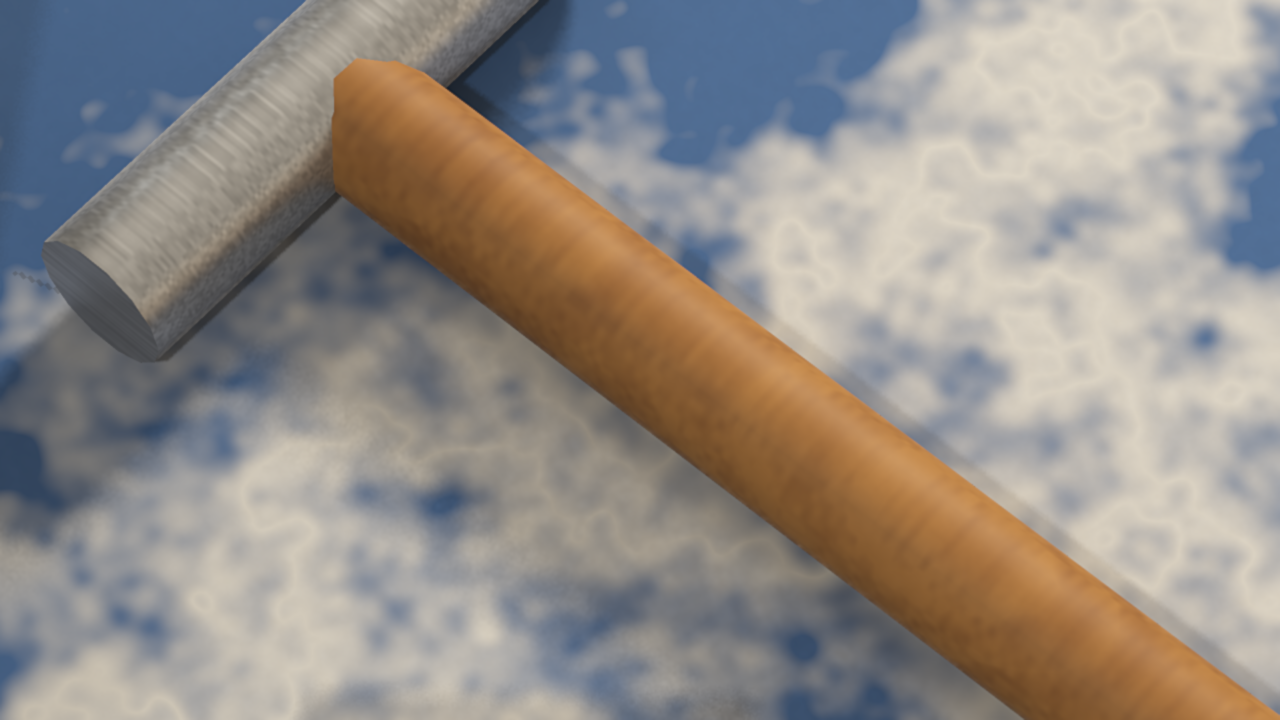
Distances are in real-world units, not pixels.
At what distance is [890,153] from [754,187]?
0.080ft

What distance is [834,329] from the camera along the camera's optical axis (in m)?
0.90

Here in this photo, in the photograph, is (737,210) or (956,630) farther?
(737,210)

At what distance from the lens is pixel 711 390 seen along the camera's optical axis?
0.87 metres

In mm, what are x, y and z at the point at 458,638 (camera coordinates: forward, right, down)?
(874, -29, 45)

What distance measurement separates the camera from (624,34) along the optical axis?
93.2cm

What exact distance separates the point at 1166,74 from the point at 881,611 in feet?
0.38

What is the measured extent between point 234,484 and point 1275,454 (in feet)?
0.56

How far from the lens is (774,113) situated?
924 millimetres

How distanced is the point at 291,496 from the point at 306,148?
5.8cm

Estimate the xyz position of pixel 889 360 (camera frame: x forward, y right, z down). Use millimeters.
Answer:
(900, 42, 0)

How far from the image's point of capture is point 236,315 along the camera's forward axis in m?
0.90

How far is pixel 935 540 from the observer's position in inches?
33.63

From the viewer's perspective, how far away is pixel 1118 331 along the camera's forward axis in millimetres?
902

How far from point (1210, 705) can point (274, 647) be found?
15.2cm

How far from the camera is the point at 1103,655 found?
2.768ft

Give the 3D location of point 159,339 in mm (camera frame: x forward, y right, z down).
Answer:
(885, -79, -3)

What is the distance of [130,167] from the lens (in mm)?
893

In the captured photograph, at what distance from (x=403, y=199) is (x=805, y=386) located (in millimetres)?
76
